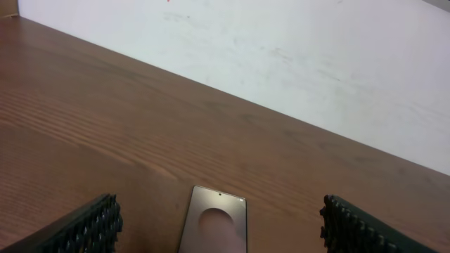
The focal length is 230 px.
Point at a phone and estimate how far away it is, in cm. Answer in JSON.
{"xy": [214, 229], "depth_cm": 27.2}
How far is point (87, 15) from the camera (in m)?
0.545
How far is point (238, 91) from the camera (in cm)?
61.2
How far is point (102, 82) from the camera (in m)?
0.442
